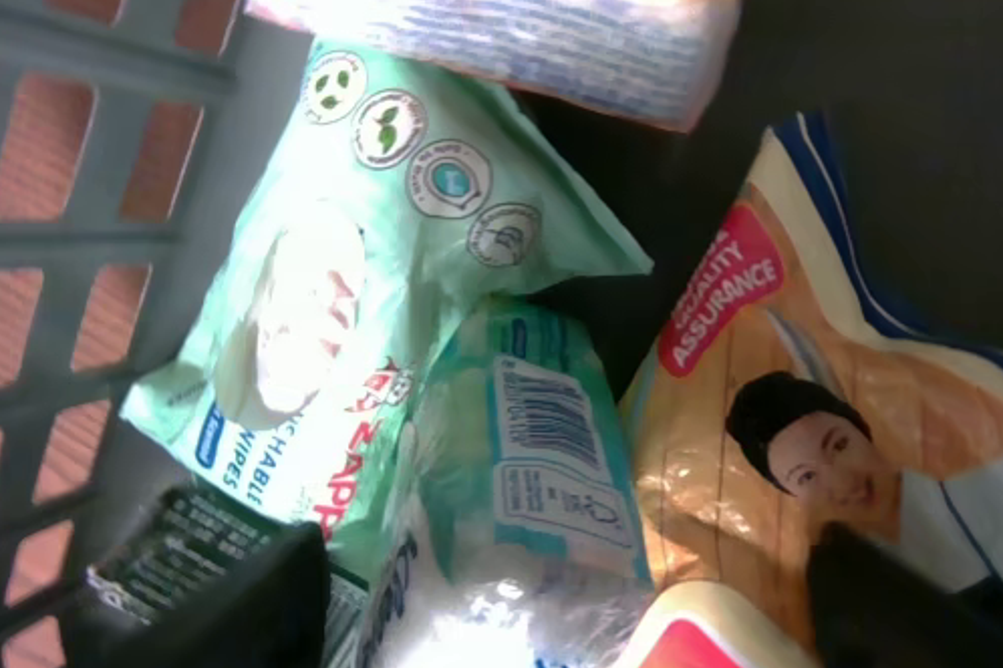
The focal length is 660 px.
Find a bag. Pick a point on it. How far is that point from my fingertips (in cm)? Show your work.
Where the fingertips would meet: at (556, 559), depth ≈ 9.5 cm
Bag: at (421, 208), depth ≈ 11.0 cm
Forward = object depth - fingertip depth = 11.0 - 9.5 = 1.5 cm
Right of the fingertips ≈ -2.3 cm
Down from the fingertips ≈ -5.4 cm
Straight-line distance = √(forward² + right² + down²) = √(1.5² + (-2.3)² + (-5.4)²) = 6.1 cm
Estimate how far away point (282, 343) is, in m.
0.122
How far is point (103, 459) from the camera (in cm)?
15.8
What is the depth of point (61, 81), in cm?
10.4
